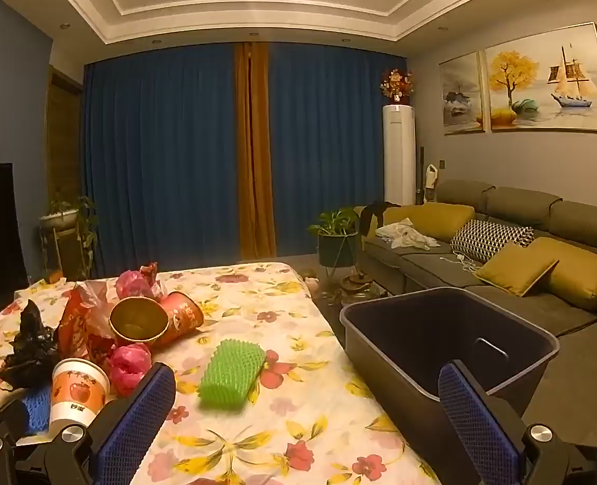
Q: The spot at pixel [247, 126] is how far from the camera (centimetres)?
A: approximately 313.8 cm
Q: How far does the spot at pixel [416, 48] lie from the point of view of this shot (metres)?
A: approximately 2.993 m
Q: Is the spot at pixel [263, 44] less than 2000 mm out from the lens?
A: nope
